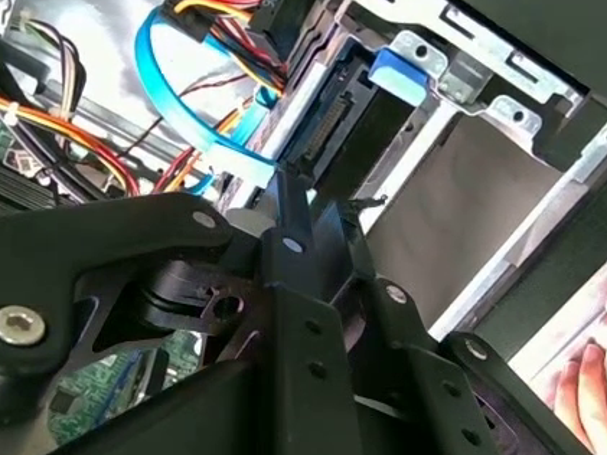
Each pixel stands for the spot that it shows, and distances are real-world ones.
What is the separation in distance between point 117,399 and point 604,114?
1.077ft

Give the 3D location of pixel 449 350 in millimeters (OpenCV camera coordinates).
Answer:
(29, 25, 117)

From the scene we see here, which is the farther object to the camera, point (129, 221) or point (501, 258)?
point (501, 258)

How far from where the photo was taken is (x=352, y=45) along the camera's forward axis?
6.96 inches

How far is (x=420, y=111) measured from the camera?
0.18m

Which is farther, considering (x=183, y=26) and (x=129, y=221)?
(x=183, y=26)

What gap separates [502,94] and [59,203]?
24.3cm

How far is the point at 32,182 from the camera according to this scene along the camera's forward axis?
312 mm

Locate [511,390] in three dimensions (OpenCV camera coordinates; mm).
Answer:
(39, 31, 110)

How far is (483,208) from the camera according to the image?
9.59 inches

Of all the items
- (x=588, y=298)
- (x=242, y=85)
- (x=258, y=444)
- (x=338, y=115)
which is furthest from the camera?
(x=588, y=298)

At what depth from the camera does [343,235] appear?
0.464 ft

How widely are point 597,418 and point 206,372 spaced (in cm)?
38.4

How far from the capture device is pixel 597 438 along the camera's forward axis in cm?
39.0

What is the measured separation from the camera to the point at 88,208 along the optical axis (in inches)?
3.74

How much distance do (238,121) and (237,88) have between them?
2.90 inches

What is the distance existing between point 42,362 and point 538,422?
85 mm

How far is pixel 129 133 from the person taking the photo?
33.2 cm

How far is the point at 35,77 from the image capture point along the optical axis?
1.018 ft

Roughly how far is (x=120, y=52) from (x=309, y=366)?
0.914 feet

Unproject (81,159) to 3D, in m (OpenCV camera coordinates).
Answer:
(-0.119, -0.037, 0.299)

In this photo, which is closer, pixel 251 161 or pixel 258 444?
pixel 258 444

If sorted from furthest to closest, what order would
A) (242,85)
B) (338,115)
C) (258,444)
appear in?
(242,85), (338,115), (258,444)
